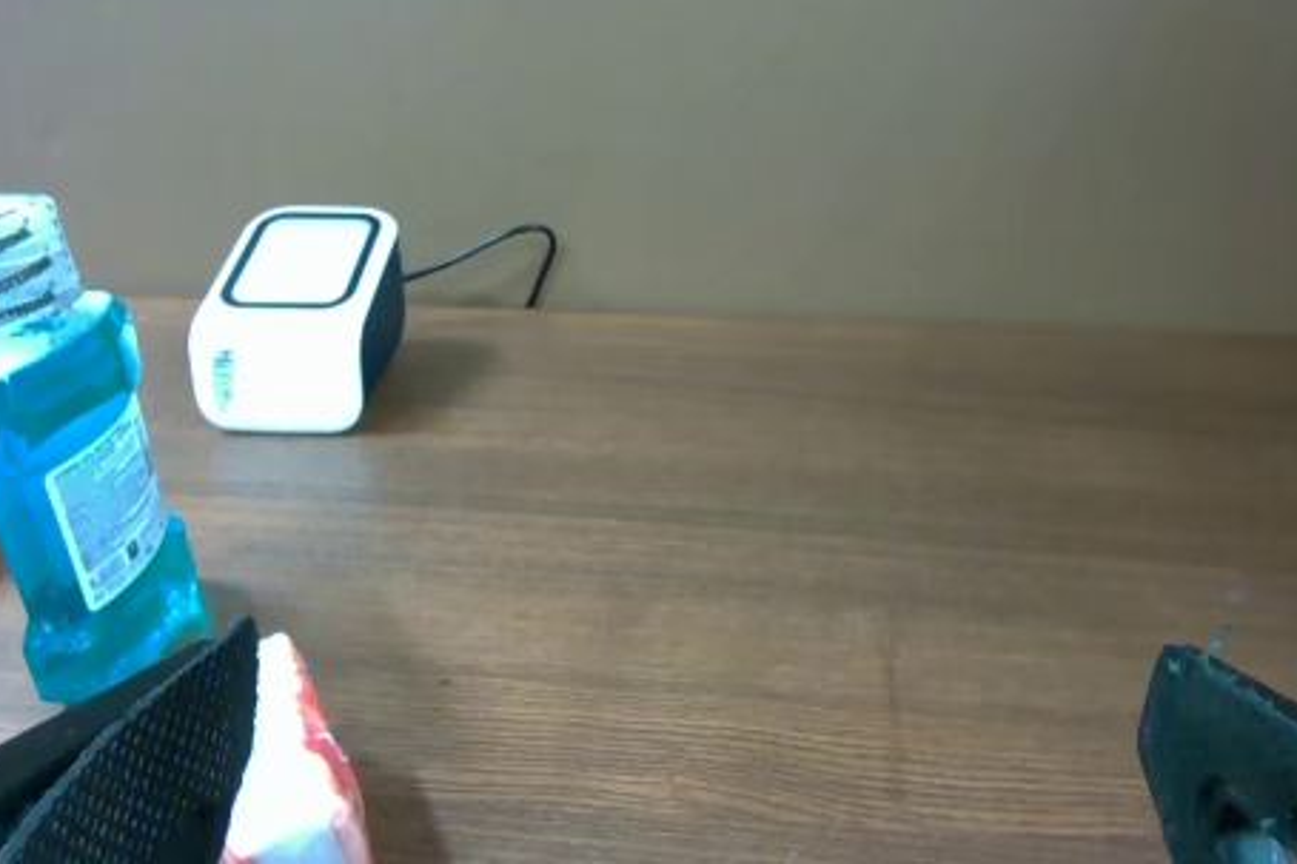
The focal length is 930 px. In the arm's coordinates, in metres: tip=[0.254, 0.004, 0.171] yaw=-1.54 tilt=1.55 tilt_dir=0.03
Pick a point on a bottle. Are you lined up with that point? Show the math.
Bottle: pixel (32, 406)
Going straight down, the gripper lands: below the image
Error right in the image ~ -0.198 m
Error up in the image ~ 0.168 m
Image right, in the arm's axes = (cos(yaw), sin(yaw)) = (cos(-1.54), sin(-1.54)) = (0.031, -1.000)
Image up, in the arm's axes = (-sin(yaw), cos(yaw)) = (1.000, 0.031)
Move = error right * image right + error up * image up = -0.198 * (0.031, -1.000) + 0.168 * (1.000, 0.031) = (0.162, 0.203) m
Target = tip + move = (0.254, 0.004) + (0.162, 0.203) = (0.416, 0.207) m
Distance to move = sqrt(0.162**2 + 0.203**2) = 0.260 m
Lined up (within 0.02 m)? 0.260 >= 0.02, so no
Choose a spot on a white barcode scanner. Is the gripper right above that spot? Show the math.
White barcode scanner: pixel (297, 320)
Going straight down, the gripper lands: below the image
Error right in the image ~ -0.203 m
Error up in the image ~ 0.360 m
Image right, in the arm's axes = (cos(yaw), sin(yaw)) = (cos(-1.54), sin(-1.54)) = (0.031, -1.000)
Image up, in the arm's axes = (-sin(yaw), cos(yaw)) = (1.000, 0.031)
Move = error right * image right + error up * image up = -0.203 * (0.031, -1.000) + 0.360 * (1.000, 0.031) = (0.354, 0.214) m
Target = tip + move = (0.254, 0.004) + (0.354, 0.214) = (0.608, 0.218) m
Distance to move = sqrt(0.354**2 + 0.214**2) = 0.414 m
Lined up (within 0.02 m)? 0.414 >= 0.02, so no
